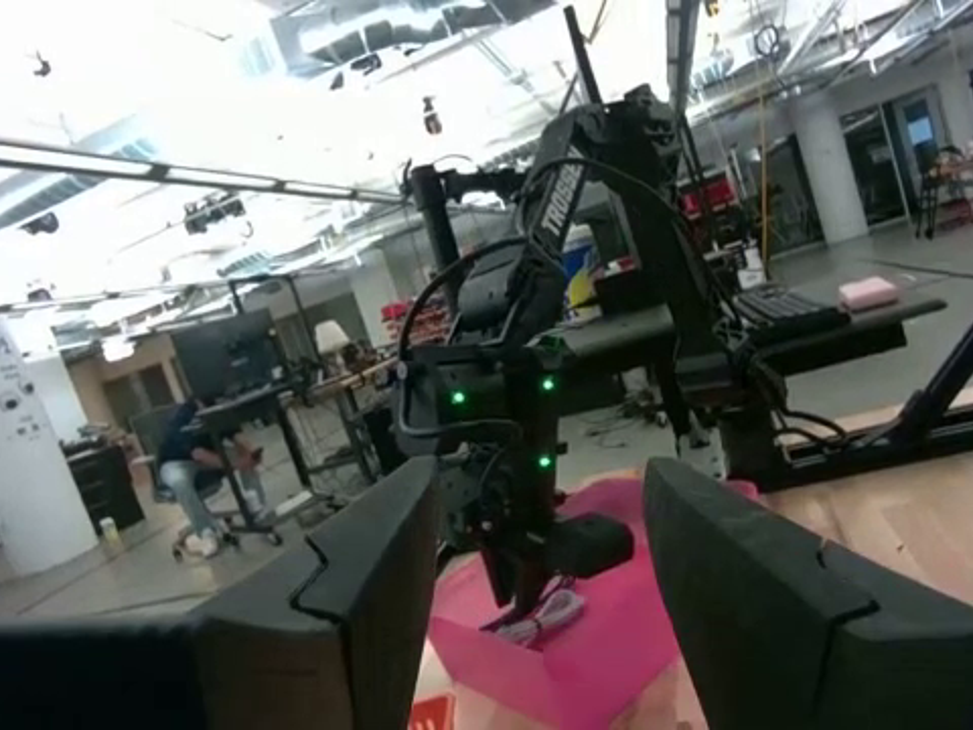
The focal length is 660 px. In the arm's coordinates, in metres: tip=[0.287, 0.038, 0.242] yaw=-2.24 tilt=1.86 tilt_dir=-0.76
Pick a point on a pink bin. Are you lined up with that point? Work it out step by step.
Pink bin: at (570, 680)
Spot straight below the gripper: below the picture
Offset right in the picture ~ -0.015 m
Offset up in the picture ~ 0.304 m
Picture right, in the arm's axes = (cos(yaw), sin(yaw)) = (cos(-2.24), sin(-2.24)) = (-0.620, -0.784)
Picture up, in the arm's axes = (-sin(yaw), cos(yaw)) = (0.784, -0.620)
Move = offset right * picture right + offset up * picture up = -0.015 * (-0.620, -0.784) + 0.304 * (0.784, -0.620) = (0.248, -0.177) m
Target = tip + move = (0.287, 0.038) + (0.248, -0.177) = (0.535, -0.139) m
Length of the move = sqrt(0.248**2 + (-0.177)**2) = 0.305 m
Lined up (within 0.02 m)? 0.305 >= 0.02, so no
